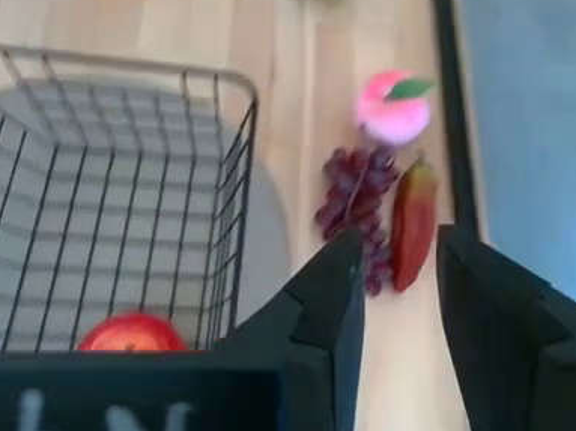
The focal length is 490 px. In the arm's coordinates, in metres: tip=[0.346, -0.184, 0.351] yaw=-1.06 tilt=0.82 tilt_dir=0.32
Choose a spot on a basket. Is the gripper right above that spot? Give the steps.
Basket: at (63, 223)
Going straight down, the gripper lands at: (275, 367)
Error right in the picture ≈ -0.198 m
Error up in the picture ≈ 0.118 m
Picture right, in the arm's axes = (cos(yaw), sin(yaw)) = (cos(-1.06), sin(-1.06)) = (0.489, -0.872)
Picture up, in the arm's axes = (-sin(yaw), cos(yaw)) = (0.872, 0.489)
Move = error right × picture right + error up × picture up = -0.198 × (0.489, -0.872) + 0.118 × (0.872, 0.489) = (0.006, 0.230) m
Goal = tip + move = (0.346, -0.184) + (0.006, 0.230) = (0.352, 0.046) m
Distance to move = √(0.006² + 0.230²) = 0.230 m
Lined up (within 0.02 m)? 0.230 ≥ 0.02, so no
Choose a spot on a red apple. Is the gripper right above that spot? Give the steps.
Red apple: at (137, 332)
Going straight down, the gripper lands at: (275, 367)
Error right in the picture ≈ -0.107 m
Error up in the picture ≈ 0.018 m
Picture right, in the arm's axes = (cos(yaw), sin(yaw)) = (cos(-1.06), sin(-1.06)) = (0.489, -0.872)
Picture up, in the arm's axes = (-sin(yaw), cos(yaw)) = (0.872, 0.489)
Move = error right × picture right + error up × picture up = -0.107 × (0.489, -0.872) + 0.018 × (0.872, 0.489) = (-0.037, 0.102) m
Goal = tip + move = (0.346, -0.184) + (-0.037, 0.102) = (0.309, -0.082) m
Distance to move = √((-0.037)² + 0.102²) = 0.109 m
Lined up (within 0.02 m)? 0.109 ≥ 0.02, so no
